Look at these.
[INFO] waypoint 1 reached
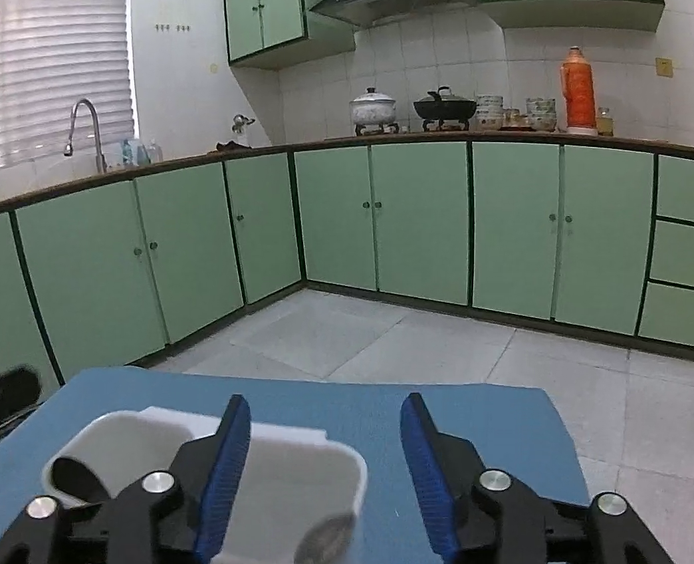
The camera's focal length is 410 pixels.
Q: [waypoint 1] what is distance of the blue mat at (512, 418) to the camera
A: Depth: 1 foot.
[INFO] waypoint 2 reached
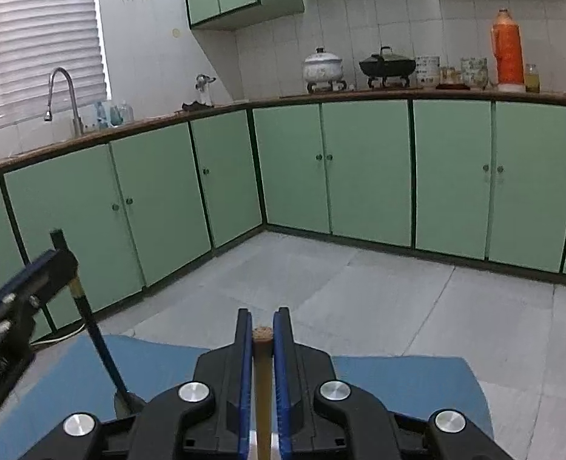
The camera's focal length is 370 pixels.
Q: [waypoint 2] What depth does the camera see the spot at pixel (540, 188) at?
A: Roughly 4 feet.
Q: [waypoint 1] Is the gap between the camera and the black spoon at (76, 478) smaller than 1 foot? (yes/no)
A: yes
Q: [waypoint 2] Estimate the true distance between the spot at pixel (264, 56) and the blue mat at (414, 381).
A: 8 feet
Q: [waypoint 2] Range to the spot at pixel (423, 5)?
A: The camera is 6 feet from the spot at pixel (423, 5).
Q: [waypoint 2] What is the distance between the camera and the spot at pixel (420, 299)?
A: Around 5 feet.
